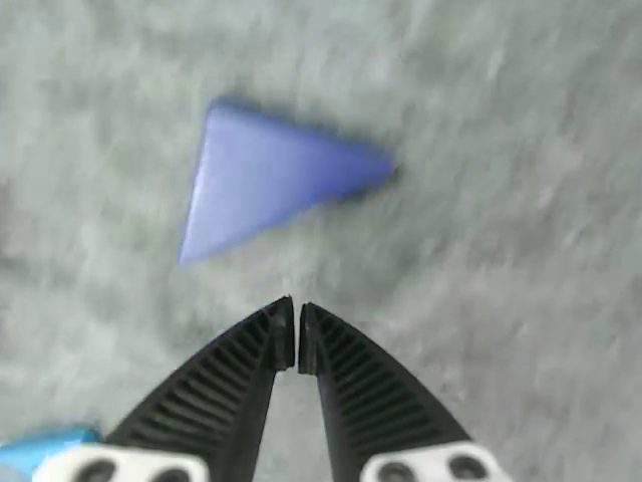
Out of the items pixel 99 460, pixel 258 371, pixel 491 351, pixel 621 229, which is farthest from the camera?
pixel 491 351

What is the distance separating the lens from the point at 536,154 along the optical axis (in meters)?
0.113

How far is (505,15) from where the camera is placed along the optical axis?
3.92 inches

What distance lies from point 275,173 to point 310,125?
1.5cm

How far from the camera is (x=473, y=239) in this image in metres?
0.124

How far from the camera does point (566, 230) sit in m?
0.121

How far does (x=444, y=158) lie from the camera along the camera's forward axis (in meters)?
0.115

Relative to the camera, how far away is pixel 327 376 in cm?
9.9

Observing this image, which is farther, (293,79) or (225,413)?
(293,79)

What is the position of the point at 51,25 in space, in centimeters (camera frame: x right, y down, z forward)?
(-6.1, -4.8, 10.5)

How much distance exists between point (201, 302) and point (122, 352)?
0.112 ft

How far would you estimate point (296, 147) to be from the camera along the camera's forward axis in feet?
0.370

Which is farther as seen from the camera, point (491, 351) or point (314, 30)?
point (491, 351)

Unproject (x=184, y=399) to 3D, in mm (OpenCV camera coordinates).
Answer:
(-25, 32, 89)

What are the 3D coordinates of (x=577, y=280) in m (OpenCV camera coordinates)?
(0.073, 0.013, 0.127)

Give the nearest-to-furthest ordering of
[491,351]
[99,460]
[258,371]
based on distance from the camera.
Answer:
[99,460] → [258,371] → [491,351]

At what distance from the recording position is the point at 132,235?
5.09 inches

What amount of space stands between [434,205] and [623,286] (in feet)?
0.193

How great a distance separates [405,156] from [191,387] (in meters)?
0.073

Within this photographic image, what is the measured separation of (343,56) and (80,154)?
72mm

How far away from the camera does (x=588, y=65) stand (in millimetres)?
103

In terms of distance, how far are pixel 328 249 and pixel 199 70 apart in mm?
57

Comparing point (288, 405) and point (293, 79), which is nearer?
point (293, 79)
